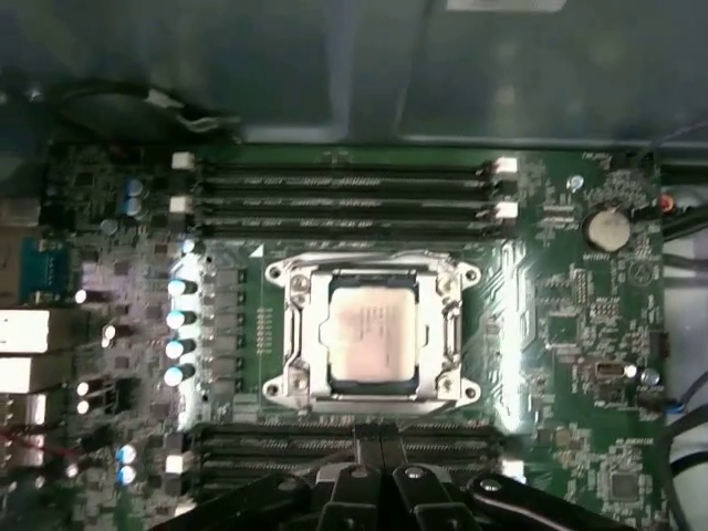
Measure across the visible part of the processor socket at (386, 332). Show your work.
Physical size ≈ 8.2 cm
Opposite edges: (285, 332), (459, 332)
Apparent size = 459 - 285 = 174 px
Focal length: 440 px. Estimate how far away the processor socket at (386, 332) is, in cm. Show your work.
Distance from the camera = focal length * physical size / apparent size = 440 * 8.2 / 174 = 20.7 cm
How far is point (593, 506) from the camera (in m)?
0.208
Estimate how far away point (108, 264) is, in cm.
21.1
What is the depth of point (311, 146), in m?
0.215
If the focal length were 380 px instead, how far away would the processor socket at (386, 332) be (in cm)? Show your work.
Distance from the camera = focal length * physical size / apparent size = 380 * 8.2 / 174 = 17.9 cm
